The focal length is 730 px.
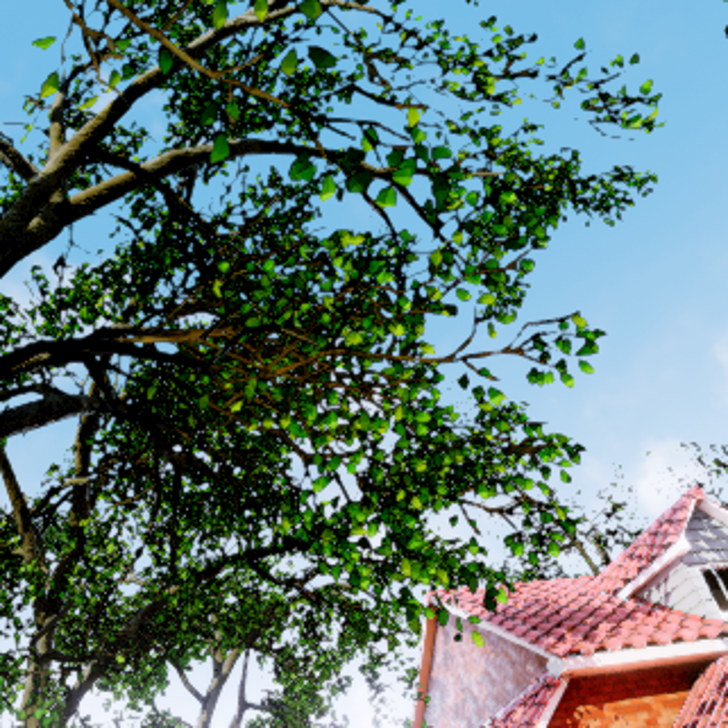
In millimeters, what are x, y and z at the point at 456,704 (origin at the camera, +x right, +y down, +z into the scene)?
(2202, 8297, 20017)

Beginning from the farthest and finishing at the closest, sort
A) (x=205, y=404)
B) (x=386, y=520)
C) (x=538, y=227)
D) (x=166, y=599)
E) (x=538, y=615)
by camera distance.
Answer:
(x=538, y=615) → (x=166, y=599) → (x=386, y=520) → (x=205, y=404) → (x=538, y=227)

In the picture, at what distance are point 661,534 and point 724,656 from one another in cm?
351

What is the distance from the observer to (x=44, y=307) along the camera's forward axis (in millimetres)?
12723

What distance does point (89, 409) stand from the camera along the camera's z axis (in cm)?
864

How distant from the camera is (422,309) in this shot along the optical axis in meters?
6.17

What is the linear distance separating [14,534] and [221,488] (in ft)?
20.2

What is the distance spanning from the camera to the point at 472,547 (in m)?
7.43

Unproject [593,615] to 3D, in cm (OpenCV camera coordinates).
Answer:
(484, 524, 1717)

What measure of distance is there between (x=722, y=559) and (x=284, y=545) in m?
9.76

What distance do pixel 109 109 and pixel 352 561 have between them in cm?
585

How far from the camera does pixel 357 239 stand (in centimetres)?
623

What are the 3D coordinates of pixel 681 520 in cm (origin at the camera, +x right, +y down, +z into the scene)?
(699, 330, 1758)

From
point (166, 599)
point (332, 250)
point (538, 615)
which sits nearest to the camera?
point (332, 250)

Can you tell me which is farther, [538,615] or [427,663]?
[427,663]

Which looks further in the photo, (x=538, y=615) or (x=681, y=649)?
(x=538, y=615)

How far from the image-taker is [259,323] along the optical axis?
19.3ft

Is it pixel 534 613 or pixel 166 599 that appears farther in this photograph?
pixel 534 613

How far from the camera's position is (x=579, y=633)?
16.1 m

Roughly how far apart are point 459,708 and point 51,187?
16934 mm

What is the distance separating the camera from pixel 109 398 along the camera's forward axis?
759 centimetres

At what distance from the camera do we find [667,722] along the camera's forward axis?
15070 mm

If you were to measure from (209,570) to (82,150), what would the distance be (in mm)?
9352
